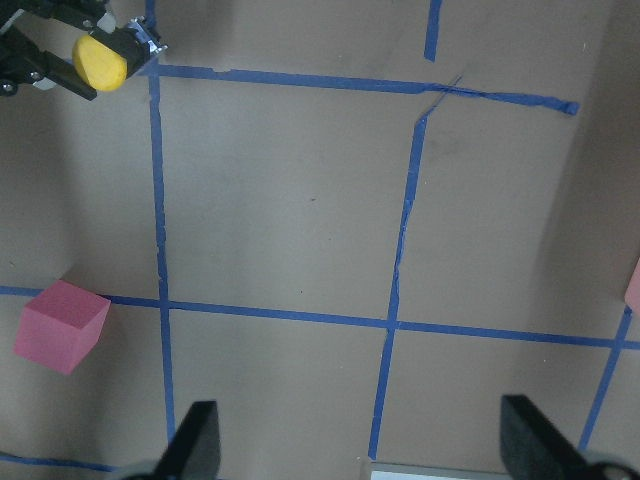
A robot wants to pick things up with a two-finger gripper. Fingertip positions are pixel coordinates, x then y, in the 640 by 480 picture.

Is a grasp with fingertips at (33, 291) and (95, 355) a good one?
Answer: Yes

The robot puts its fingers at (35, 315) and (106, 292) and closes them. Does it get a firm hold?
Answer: No

